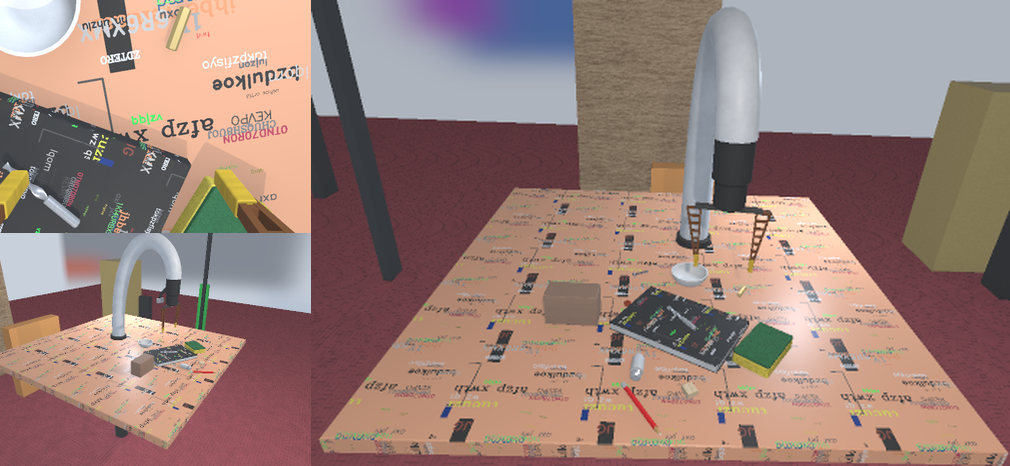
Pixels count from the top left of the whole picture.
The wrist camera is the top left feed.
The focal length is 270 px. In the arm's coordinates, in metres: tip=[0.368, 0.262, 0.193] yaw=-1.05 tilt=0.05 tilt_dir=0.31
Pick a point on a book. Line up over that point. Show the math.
Book: at (58, 161)
Going straight down, the gripper lands at: (121, 124)
Offset right in the image ~ -0.052 m
Offset up in the image ~ -0.029 m
Image right, in the arm's axes = (cos(yaw), sin(yaw)) = (cos(-1.05), sin(-1.05)) = (0.498, -0.867)
Image up, in the arm's axes = (-sin(yaw), cos(yaw)) = (0.867, 0.498)
Move = offset right * image right + offset up * image up = -0.052 * (0.498, -0.867) + (-0.029) * (0.867, 0.498) = (-0.051, 0.031) m
Goal = tip + move = (0.368, 0.262) + (-0.051, 0.031) = (0.317, 0.293) m
Length of the move = sqrt((-0.051)**2 + 0.031**2) = 0.060 m
Already lined up (within 0.02 m)? 0.060 >= 0.02, so no
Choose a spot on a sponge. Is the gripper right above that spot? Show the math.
Sponge: at (208, 224)
Going straight down, the gripper lands at: (121, 124)
Offset right in the image ~ 0.076 m
Offset up in the image ~ -0.081 m
Image right, in the arm's axes = (cos(yaw), sin(yaw)) = (cos(-1.05), sin(-1.05)) = (0.498, -0.867)
Image up, in the arm's axes = (-sin(yaw), cos(yaw)) = (0.867, 0.498)
Move = offset right * image right + offset up * image up = 0.076 * (0.498, -0.867) + (-0.081) * (0.867, 0.498) = (-0.032, -0.106) m
Goal = tip + move = (0.368, 0.262) + (-0.032, -0.106) = (0.336, 0.156) m
Length of the move = sqrt((-0.032)**2 + (-0.106)**2) = 0.111 m
Lined up (within 0.02 m)? 0.111 >= 0.02, so no
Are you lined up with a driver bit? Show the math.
Driver bit: at (178, 28)
Going straight down, the gripper lands at: (121, 124)
Offset right in the image ~ 0.045 m
Offset up in the image ~ 0.081 m
Image right, in the arm's axes = (cos(yaw), sin(yaw)) = (cos(-1.05), sin(-1.05)) = (0.498, -0.867)
Image up, in the arm's axes = (-sin(yaw), cos(yaw)) = (0.867, 0.498)
Move = offset right * image right + offset up * image up = 0.045 * (0.498, -0.867) + 0.081 * (0.867, 0.498) = (0.093, 0.001) m
Goal = tip + move = (0.368, 0.262) + (0.093, 0.001) = (0.461, 0.263) m
Length of the move = sqrt(0.093**2 + 0.001**2) = 0.093 m
Lined up (within 0.02 m)? 0.093 >= 0.02, so no
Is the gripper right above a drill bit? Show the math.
Drill bit: at (50, 202)
Going straight down, the gripper lands at: (121, 124)
Offset right in the image ~ -0.059 m
Offset up in the image ~ -0.062 m
Image right, in the arm's axes = (cos(yaw), sin(yaw)) = (cos(-1.05), sin(-1.05)) = (0.498, -0.867)
Image up, in the arm's axes = (-sin(yaw), cos(yaw)) = (0.867, 0.498)
Move = offset right * image right + offset up * image up = -0.059 * (0.498, -0.867) + (-0.062) * (0.867, 0.498) = (-0.083, 0.020) m
Goal = tip + move = (0.368, 0.262) + (-0.083, 0.020) = (0.285, 0.282) m
Length of the move = sqrt((-0.083)**2 + 0.020**2) = 0.085 m
Lined up (within 0.02 m)? 0.085 >= 0.02, so no
